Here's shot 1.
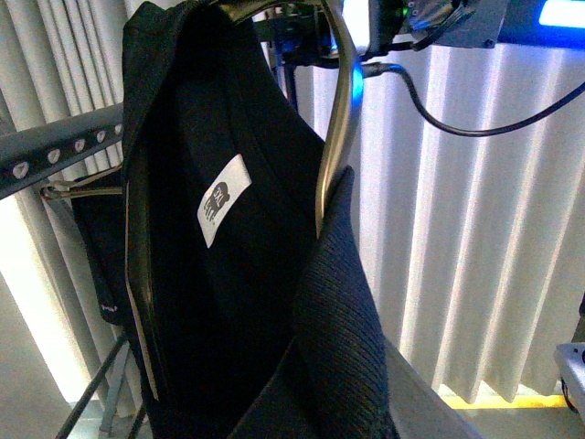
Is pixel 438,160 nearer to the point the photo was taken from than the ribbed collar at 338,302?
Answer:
nope
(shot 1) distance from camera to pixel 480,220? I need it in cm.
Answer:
115.5
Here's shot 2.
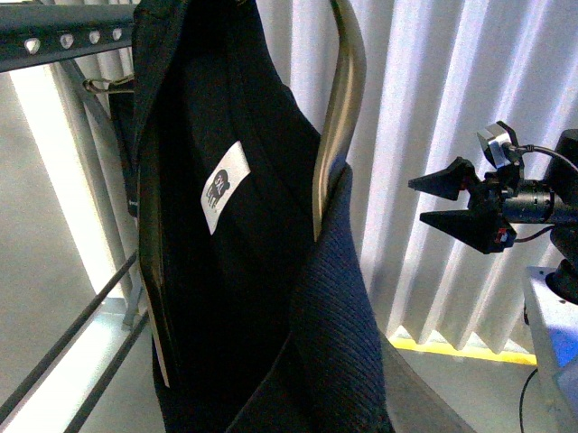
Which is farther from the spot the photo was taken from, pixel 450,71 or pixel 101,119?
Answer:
pixel 101,119
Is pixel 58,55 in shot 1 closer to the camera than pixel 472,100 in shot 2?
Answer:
yep
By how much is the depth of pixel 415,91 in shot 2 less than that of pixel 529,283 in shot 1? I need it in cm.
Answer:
20.2
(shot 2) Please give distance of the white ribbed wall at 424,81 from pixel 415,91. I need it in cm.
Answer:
3.7
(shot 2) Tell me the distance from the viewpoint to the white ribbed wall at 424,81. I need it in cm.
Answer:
102.9
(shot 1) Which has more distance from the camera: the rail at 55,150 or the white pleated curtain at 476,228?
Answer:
white pleated curtain
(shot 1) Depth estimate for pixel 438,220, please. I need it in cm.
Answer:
116.3
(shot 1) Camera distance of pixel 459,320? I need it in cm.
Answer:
138.9
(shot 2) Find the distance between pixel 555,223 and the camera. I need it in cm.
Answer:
44.3
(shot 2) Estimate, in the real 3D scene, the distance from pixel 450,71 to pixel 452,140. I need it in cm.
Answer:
23.0
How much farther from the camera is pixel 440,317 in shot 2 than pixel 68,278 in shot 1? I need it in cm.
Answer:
44.3
